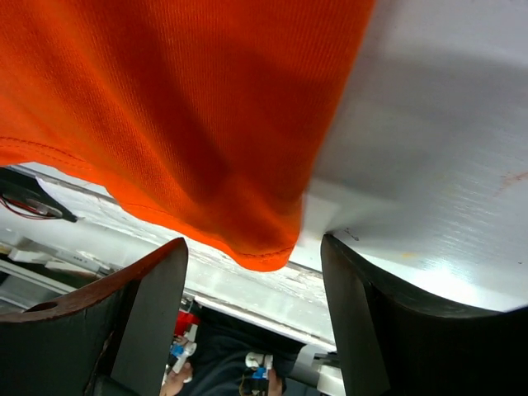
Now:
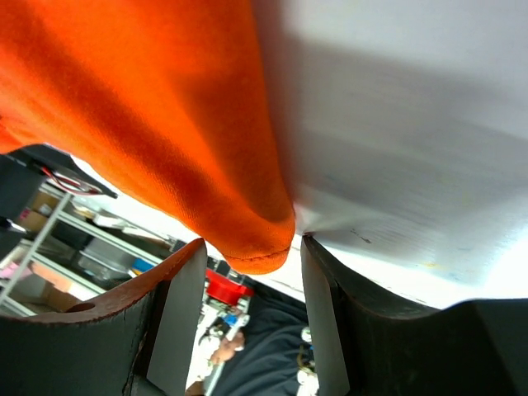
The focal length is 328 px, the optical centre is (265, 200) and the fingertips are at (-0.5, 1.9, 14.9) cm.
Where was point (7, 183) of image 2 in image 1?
out of view
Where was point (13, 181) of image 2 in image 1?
out of view
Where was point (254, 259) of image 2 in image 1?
[265, 255]
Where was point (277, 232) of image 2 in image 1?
[288, 227]
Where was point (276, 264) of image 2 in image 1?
[282, 262]
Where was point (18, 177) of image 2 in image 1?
out of view
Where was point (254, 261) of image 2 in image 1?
[264, 257]
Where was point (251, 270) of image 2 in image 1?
[260, 266]
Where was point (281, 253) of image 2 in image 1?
[288, 251]
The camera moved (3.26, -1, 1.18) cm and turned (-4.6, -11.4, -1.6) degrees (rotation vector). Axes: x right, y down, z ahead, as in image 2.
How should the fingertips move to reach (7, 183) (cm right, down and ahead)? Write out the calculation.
Same point in image 1: out of view, so can't triangulate
Depth by eye ~ 29.0 cm
Right of the camera ~ -23.2 cm
Down from the camera ~ -1.5 cm
From the fingertips = (right, down, depth) - fingertips = (-23.2, -1.5, 29.0) - (-0.5, 1.9, 14.9) = (-22.7, -3.4, 14.1) cm
Is that point where the fingertips would close? no
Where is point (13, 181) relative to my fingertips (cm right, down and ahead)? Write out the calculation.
Same point in image 1: out of view, so can't triangulate
Depth by eye ~ 29.3 cm
Right of the camera ~ -22.9 cm
Down from the camera ~ -1.8 cm
From the fingertips = (right, down, depth) - fingertips = (-22.9, -1.8, 29.3) - (-0.5, 1.9, 14.9) = (-22.4, -3.7, 14.4) cm
Is that point where the fingertips would close? no
